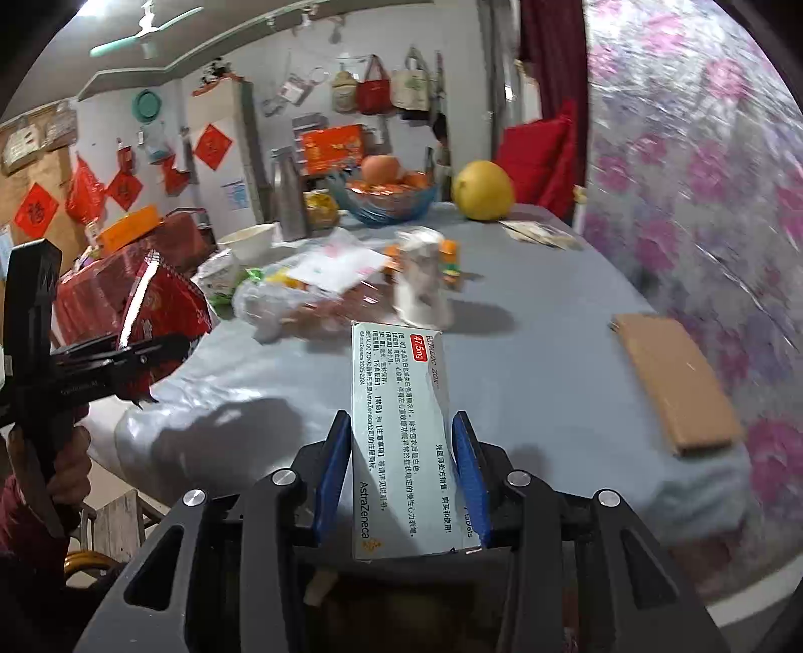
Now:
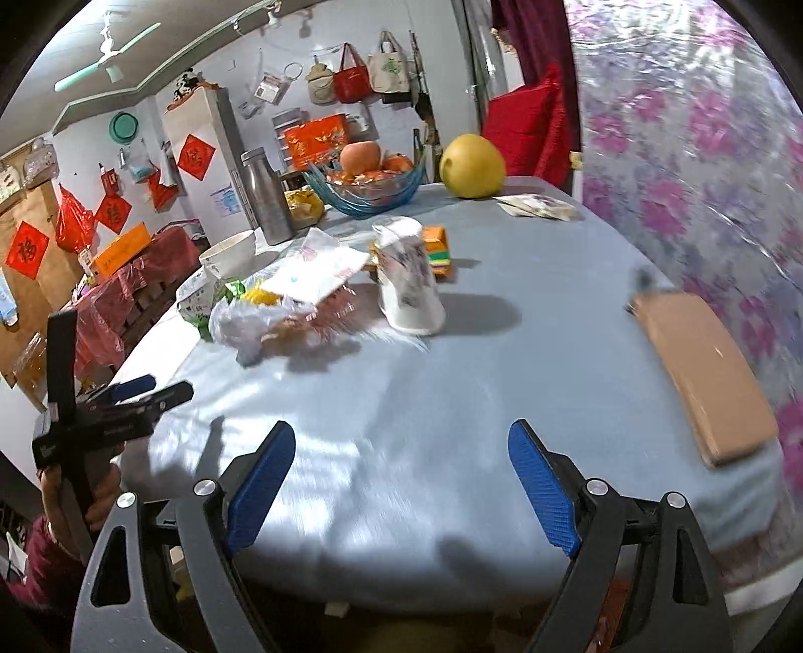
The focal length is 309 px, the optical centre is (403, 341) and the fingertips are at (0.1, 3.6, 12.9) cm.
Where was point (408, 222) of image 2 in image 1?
[431, 232]
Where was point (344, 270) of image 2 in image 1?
[365, 268]
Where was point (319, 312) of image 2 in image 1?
[342, 301]
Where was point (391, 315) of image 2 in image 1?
[404, 312]
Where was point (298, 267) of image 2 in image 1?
[323, 261]
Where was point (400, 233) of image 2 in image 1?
[424, 240]
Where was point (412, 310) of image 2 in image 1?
[426, 308]
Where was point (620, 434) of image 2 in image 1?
[599, 429]
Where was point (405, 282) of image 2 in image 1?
[422, 283]
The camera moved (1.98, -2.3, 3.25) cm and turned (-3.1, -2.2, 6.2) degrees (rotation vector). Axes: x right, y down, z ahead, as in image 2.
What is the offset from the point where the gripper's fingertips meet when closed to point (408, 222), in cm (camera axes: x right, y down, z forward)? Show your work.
Same point in image 1: (431, 232)
Lens distortion: too large to triangulate
Estimated depth ≈ 24.2 cm
Right of the camera ≈ 0.4 cm
Down from the camera ≈ -9.8 cm
From the fingertips = (right, down, depth) - fingertips = (0.4, -9.8, 24.2) - (0.1, 3.6, 12.9) = (0.3, -13.4, 11.3) cm
Is that point where the fingertips would close? no
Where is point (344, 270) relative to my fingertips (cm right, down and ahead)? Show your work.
Same point in image 1: (365, 268)
Lens distortion: small
With the camera's turn undone = (365, 268) rotated by (3.1, 2.2, -6.2) degrees = (368, 254)
Parallax in x = 368 - 344 = 24 px
Pixels from centre = 368 - 403 = -35 px
Depth = (focal length · move right - pixels from centre · move ahead) / parallax = (309 · 1.98 - (-35) · 3.25) / 24 = (611.82 - (-113.75)) / 24 = 725.57 / 24 = 30.2 cm
Right of the camera ≈ -6.0 cm
Down from the camera ≈ -7.2 cm
From the fingertips = (right, down, depth) - fingertips = (-6.0, -7.2, 30.2) - (0.1, 3.6, 12.9) = (-6.1, -10.8, 17.3) cm
Is that point where the fingertips would close? no
